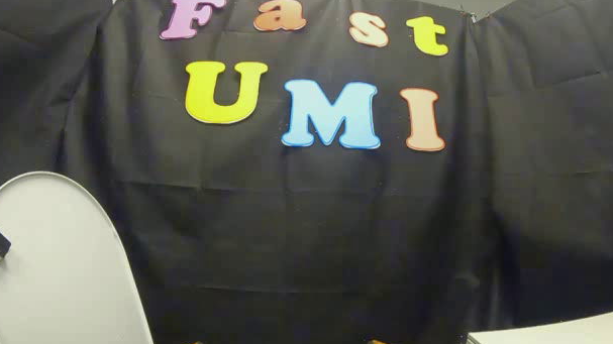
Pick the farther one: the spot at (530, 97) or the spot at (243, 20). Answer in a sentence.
I think the spot at (243, 20).

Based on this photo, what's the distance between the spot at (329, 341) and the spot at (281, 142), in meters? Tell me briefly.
Approximately 0.90 m.

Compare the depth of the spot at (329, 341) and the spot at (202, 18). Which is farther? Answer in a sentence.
The spot at (202, 18) lies farther out.

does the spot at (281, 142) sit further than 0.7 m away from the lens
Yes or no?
yes

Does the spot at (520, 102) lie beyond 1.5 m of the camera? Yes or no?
no

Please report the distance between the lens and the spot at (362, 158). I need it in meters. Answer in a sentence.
Its depth is about 1.23 m.

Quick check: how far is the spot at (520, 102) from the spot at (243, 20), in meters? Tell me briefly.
Approximately 1.25 m.

